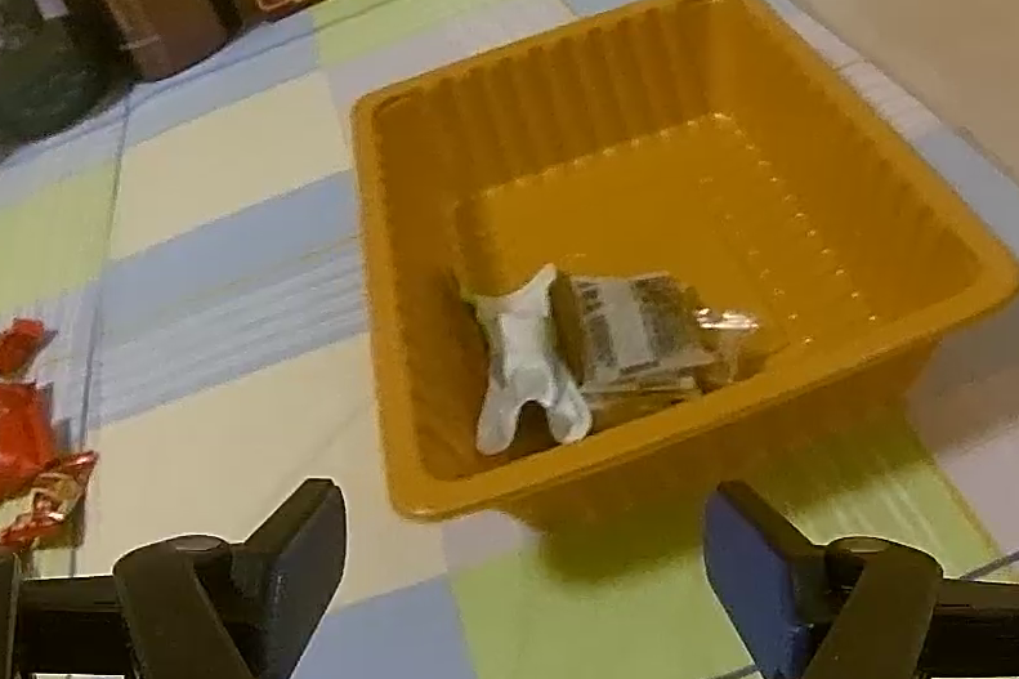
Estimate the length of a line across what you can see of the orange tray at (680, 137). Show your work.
Physical size ≈ 21.5 cm
Opposite edges: (373, 341), (924, 162)
Size in the image = √((924 - 373)² + (341 - 162)²) = 579 px
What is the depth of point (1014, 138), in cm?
39.8
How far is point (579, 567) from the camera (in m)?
0.329
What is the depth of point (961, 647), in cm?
8.2
